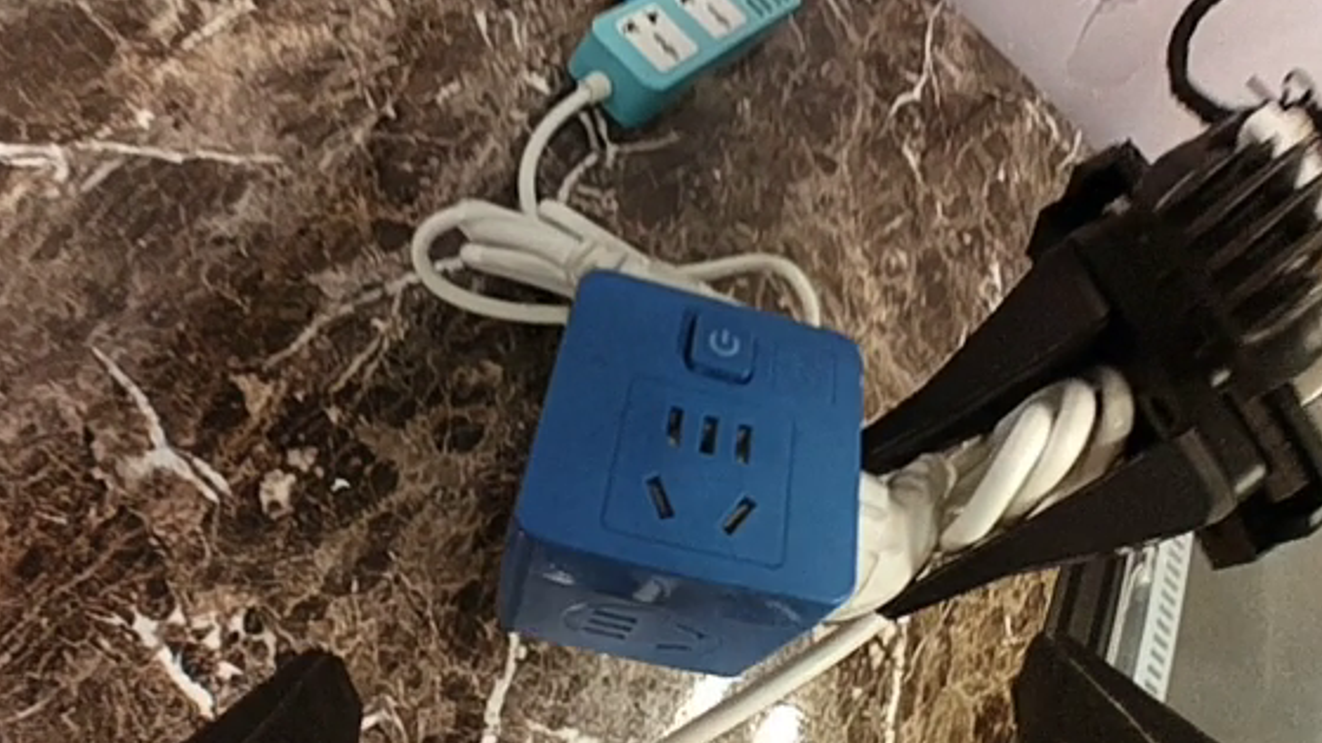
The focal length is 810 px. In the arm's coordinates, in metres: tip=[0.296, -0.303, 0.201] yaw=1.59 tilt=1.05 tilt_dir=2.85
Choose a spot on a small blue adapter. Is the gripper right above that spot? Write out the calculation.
Small blue adapter: at (681, 538)
Spot straight below the gripper: (426, 705)
Error right in the picture ~ 0.009 m
Error up in the picture ~ 0.028 m
Picture right, in the arm's axes = (cos(yaw), sin(yaw)) = (cos(1.59), sin(1.59)) = (-0.019, 1.000)
Picture up, in the arm's axes = (-sin(yaw), cos(yaw)) = (-1.000, -0.019)
Move = error right * picture right + error up * picture up = 0.009 * (-0.019, 1.000) + 0.028 * (-1.000, -0.019) = (-0.028, 0.008) m
New position = tip + move = (0.296, -0.303) + (-0.028, 0.008) = (0.268, -0.295) m
Length of the move = sqrt((-0.028)**2 + 0.008**2) = 0.029 m
Lined up (within 0.02 m)? 0.029 >= 0.02, so no
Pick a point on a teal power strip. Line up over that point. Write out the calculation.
Teal power strip: at (681, 31)
Spot straight below the gripper: (426, 705)
Error right in the picture ~ 0.078 m
Error up in the picture ~ 0.307 m
Picture right, in the arm's axes = (cos(yaw), sin(yaw)) = (cos(1.59), sin(1.59)) = (-0.019, 1.000)
Picture up, in the arm's axes = (-sin(yaw), cos(yaw)) = (-1.000, -0.019)
Move = error right * picture right + error up * picture up = 0.078 * (-0.019, 1.000) + 0.307 * (-1.000, -0.019) = (-0.308, 0.072) m
New position = tip + move = (0.296, -0.303) + (-0.308, 0.072) = (-0.012, -0.231) m
Length of the move = sqrt((-0.308)**2 + 0.072**2) = 0.316 m
Already lined up (within 0.02 m)? 0.316 >= 0.02, so no
